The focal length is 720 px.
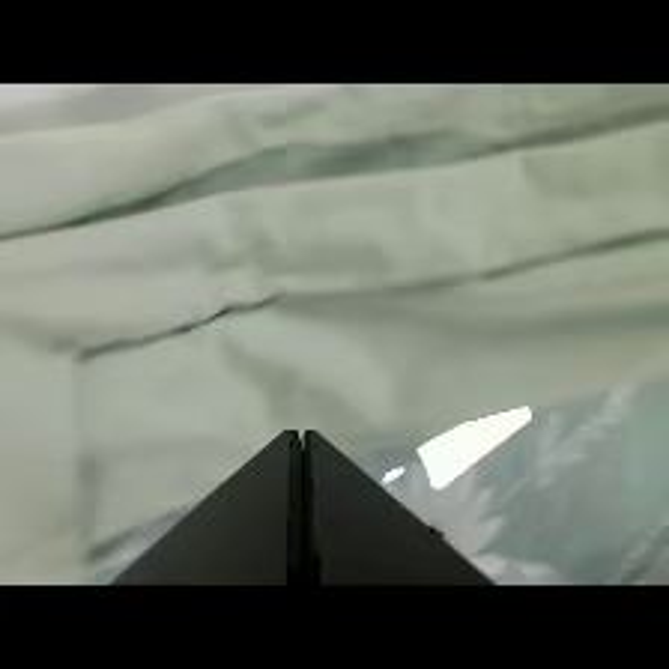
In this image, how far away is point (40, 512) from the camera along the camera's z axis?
0.275 metres

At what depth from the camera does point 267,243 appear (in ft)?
1.059

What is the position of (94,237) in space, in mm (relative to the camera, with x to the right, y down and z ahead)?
(-86, -43, 282)

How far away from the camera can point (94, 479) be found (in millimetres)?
286

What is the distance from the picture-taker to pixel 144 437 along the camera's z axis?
11.67 inches

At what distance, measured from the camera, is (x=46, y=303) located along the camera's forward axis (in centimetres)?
27.4

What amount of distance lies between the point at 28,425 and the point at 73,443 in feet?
0.062

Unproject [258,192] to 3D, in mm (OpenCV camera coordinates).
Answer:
(-24, -69, 320)

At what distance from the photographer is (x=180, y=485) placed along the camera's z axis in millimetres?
305

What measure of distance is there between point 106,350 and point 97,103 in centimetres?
9.7

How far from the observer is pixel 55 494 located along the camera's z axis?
0.278 m

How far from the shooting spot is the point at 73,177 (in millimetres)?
277

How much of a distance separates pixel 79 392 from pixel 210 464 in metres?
0.065

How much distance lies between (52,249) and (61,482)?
0.296ft

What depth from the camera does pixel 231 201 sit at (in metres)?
0.313

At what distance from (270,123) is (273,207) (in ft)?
0.120

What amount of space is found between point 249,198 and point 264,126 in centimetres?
3.3

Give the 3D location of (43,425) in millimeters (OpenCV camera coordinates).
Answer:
(-103, 30, 274)
